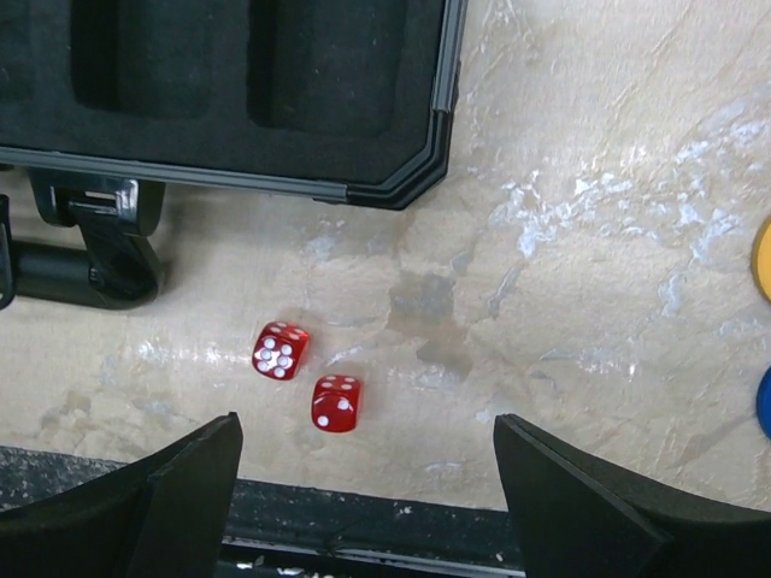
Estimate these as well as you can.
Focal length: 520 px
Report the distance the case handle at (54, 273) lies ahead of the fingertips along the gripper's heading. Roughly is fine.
3 inches
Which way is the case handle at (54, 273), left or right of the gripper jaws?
Left
